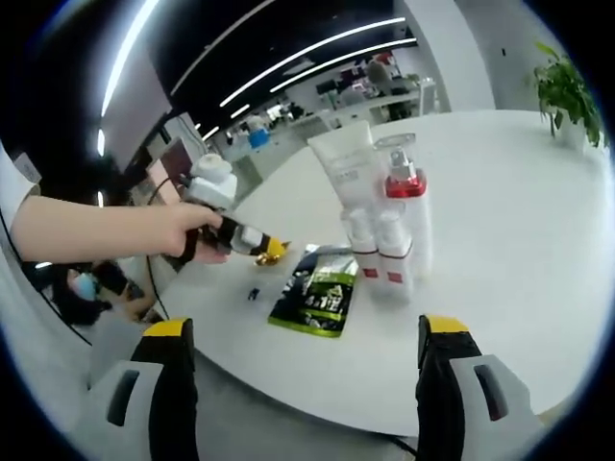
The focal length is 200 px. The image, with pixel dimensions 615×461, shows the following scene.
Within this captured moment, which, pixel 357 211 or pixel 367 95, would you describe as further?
pixel 367 95

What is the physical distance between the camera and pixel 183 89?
3006 millimetres

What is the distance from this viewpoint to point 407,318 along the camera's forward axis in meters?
0.187

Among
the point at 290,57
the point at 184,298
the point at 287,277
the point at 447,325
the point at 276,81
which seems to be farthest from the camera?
the point at 276,81

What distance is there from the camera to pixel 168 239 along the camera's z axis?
200mm

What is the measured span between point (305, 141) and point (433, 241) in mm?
2082

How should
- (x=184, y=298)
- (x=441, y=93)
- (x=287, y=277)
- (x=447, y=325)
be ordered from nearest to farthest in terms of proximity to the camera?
(x=447, y=325)
(x=287, y=277)
(x=184, y=298)
(x=441, y=93)

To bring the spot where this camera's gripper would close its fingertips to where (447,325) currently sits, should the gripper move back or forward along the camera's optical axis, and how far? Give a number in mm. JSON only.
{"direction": "back", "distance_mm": 51}

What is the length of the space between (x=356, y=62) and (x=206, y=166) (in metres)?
5.087

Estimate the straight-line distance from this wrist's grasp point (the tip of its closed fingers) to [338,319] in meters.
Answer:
0.114

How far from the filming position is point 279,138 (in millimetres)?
2582

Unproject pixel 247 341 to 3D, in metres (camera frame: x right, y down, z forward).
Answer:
(-0.083, 0.159, 0.257)

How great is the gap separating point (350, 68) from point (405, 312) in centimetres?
513.9

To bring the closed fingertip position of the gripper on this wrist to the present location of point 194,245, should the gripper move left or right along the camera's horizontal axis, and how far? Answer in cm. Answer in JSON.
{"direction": "left", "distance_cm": 16.2}

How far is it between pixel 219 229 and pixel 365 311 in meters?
0.216

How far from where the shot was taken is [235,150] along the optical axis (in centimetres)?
325.1

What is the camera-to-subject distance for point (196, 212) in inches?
9.05

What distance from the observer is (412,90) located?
85.14 inches

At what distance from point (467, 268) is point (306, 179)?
0.585 meters

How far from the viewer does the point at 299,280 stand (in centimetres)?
31.1

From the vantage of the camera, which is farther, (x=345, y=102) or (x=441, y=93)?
(x=345, y=102)

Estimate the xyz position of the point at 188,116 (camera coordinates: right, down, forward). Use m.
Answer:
(-2.717, -2.703, 3.672)

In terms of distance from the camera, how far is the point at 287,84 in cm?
385.8

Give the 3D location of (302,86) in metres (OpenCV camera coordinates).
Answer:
(-0.053, -3.372, 3.887)

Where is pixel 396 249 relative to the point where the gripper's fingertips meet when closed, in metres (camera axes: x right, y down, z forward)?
(0.066, -0.040, 0.032)

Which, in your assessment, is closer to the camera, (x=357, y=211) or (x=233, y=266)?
(x=357, y=211)

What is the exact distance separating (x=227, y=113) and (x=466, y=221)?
207.44 inches
